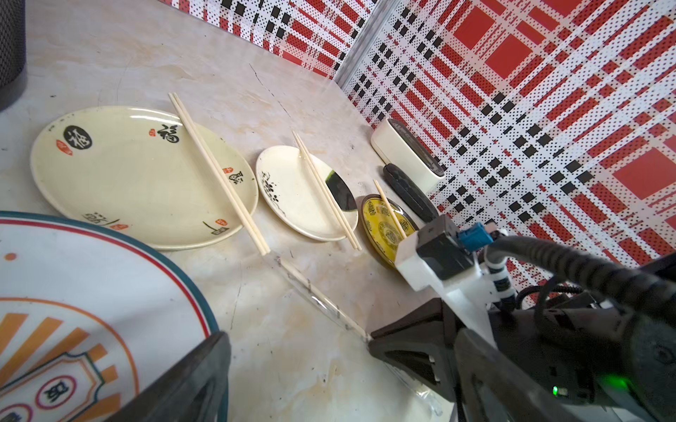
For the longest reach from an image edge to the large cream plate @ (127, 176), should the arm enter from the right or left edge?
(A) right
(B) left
A
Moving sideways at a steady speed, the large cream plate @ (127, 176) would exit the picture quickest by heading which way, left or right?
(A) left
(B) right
A
